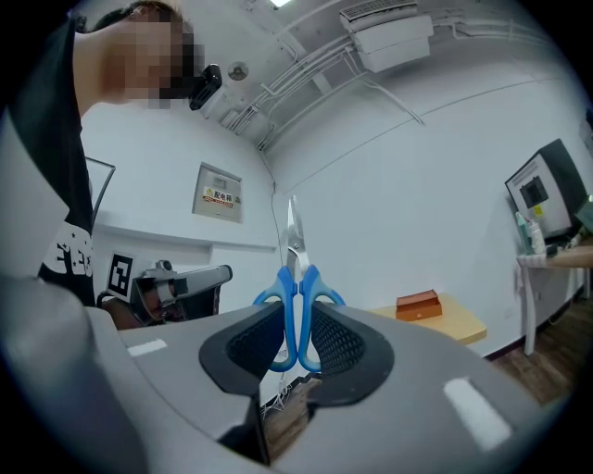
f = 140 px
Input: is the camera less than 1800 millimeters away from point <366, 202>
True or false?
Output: true
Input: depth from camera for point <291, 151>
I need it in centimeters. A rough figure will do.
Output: In camera coordinates, point <291, 151> has a depth of 172 centimeters.
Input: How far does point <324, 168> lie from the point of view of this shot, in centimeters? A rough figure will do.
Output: From the lens, point <324, 168> is about 139 centimeters away.
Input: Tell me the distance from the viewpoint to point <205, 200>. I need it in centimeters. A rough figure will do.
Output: The range from the camera to point <205, 200> is 104 centimeters.
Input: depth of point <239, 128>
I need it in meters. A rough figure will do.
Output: The estimated depth of point <239, 128> from the camera is 1.54 meters.
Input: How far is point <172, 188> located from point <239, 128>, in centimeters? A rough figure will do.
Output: Point <172, 188> and point <239, 128> sit about 131 centimeters from each other.
